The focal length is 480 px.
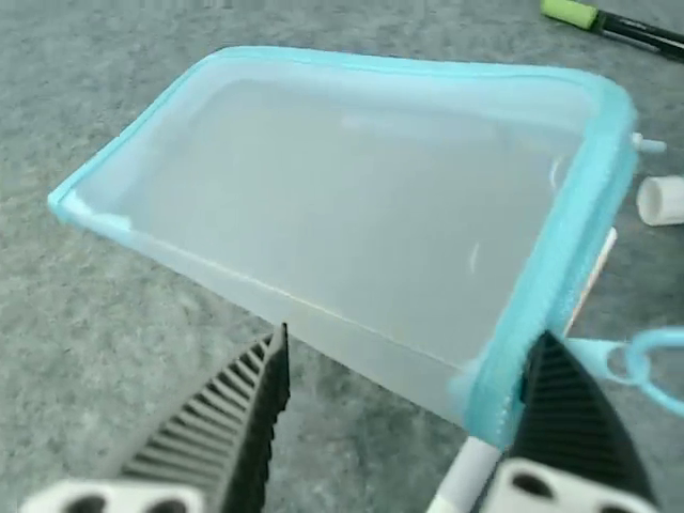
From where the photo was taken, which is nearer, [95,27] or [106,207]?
[106,207]

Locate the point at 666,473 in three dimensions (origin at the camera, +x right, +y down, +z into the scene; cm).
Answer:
(11.1, 7.4, 16.4)

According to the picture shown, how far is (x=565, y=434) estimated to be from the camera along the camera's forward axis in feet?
0.283

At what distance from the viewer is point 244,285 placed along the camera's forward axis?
0.209 metres

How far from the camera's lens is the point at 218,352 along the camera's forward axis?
0.670 feet

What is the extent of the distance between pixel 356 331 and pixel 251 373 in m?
0.091

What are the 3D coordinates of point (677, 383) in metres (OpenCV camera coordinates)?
(0.122, 0.045, 0.175)

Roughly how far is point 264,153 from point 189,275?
0.228 ft

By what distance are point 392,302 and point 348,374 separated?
0.033 meters

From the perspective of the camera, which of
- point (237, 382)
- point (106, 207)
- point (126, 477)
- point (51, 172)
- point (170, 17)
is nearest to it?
point (126, 477)

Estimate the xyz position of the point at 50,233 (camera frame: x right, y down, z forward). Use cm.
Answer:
(-14.5, -1.2, 24.3)

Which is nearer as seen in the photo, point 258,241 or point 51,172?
point 258,241

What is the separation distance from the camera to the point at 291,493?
17.9 centimetres

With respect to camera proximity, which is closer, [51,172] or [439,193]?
[439,193]

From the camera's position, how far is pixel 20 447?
0.655 ft

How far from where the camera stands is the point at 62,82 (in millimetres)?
287

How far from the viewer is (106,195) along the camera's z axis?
0.238 m

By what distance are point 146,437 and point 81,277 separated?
0.562ft

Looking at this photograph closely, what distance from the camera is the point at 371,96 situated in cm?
23.1

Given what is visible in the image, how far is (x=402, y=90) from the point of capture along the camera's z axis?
0.224m

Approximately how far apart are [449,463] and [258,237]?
121 mm

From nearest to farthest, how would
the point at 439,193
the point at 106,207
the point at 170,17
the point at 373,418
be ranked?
the point at 373,418
the point at 439,193
the point at 106,207
the point at 170,17

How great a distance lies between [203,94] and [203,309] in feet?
0.397
